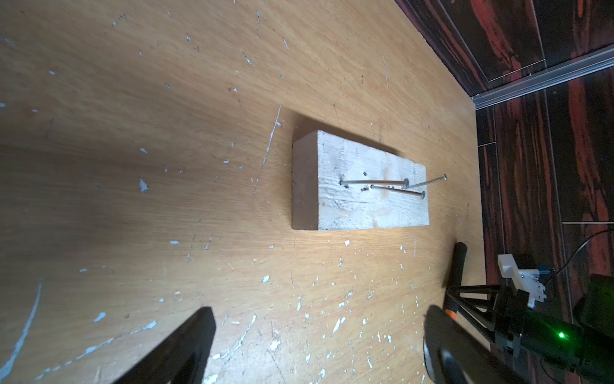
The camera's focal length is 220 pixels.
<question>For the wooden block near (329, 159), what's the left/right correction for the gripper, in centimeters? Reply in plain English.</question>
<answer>It comes to 1.4 centimeters to the right.</answer>
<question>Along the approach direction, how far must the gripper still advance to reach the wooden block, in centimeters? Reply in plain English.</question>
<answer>Roughly 11.5 centimeters ahead of the tips.</answer>
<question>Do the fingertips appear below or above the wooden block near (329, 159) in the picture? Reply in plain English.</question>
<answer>In the picture, the fingertips are below the wooden block near (329, 159).</answer>
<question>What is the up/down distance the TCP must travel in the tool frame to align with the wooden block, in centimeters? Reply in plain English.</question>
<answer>2.9 centimeters up in the wrist view.</answer>
